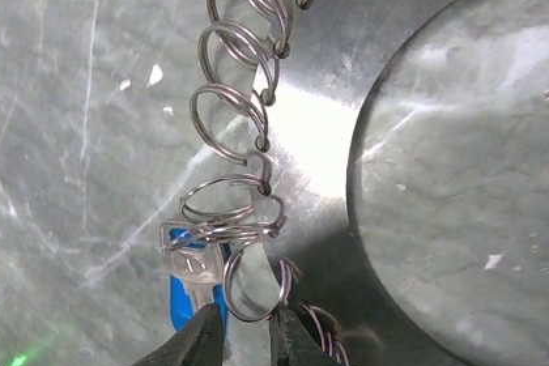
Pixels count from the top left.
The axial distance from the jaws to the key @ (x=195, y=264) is two centimetres.
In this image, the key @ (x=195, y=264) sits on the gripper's left.
